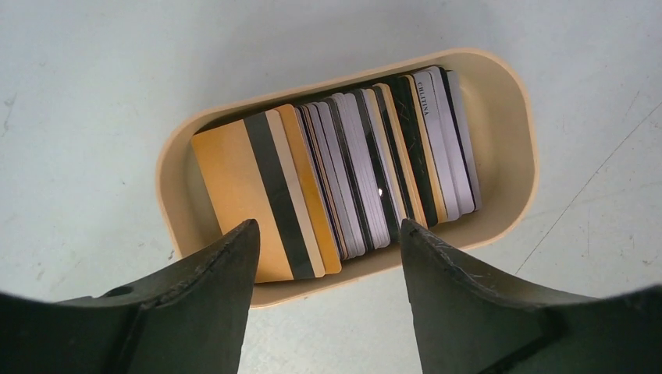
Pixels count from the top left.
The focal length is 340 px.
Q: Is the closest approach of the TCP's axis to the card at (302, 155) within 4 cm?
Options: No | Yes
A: Yes
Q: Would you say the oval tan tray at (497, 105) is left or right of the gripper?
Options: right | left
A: right
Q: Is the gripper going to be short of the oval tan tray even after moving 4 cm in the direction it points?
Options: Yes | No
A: Yes
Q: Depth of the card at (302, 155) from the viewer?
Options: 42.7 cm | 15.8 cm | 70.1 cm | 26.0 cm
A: 15.8 cm
